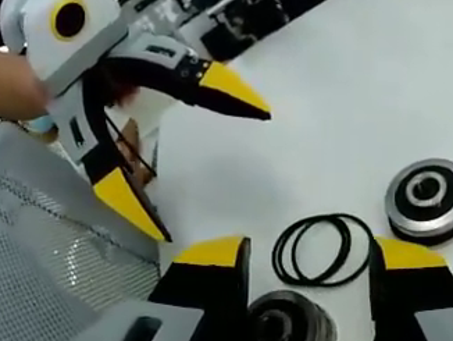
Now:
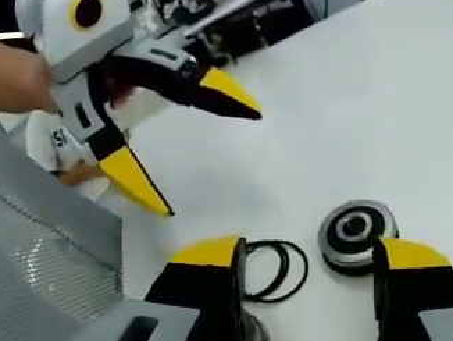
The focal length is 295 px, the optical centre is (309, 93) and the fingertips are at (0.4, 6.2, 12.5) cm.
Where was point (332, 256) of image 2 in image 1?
[403, 226]
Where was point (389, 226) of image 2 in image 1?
out of view
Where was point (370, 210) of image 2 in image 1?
[442, 170]
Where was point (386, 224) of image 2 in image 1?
out of view
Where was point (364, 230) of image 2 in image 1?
[438, 192]
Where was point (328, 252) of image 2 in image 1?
[398, 221]
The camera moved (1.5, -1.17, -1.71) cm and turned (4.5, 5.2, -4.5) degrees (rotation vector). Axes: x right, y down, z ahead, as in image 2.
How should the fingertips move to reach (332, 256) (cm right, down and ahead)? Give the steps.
Match in image 1: (403, 226)
Lens distortion: too large to triangulate
Estimated depth ≈ 13.1 cm
Right of the camera ≈ 1.1 cm
Down from the camera ≈ 8.2 cm
Offset = (right, down, depth) − fingertips = (1.1, 8.2, 13.1) − (0.4, 6.2, 12.5) = (0.7, 2.0, 0.6) cm
Is that point where the fingertips would close? no
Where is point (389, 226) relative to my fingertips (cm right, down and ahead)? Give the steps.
Match in image 1: out of view, so can't triangulate
Estimated depth ≈ 13.3 cm
Right of the camera ≈ 4.0 cm
Down from the camera ≈ 6.6 cm
Offset = (right, down, depth) − fingertips = (4.0, 6.6, 13.3) − (0.4, 6.2, 12.5) = (3.6, 0.4, 0.8) cm
Is that point where the fingertips would close? maybe
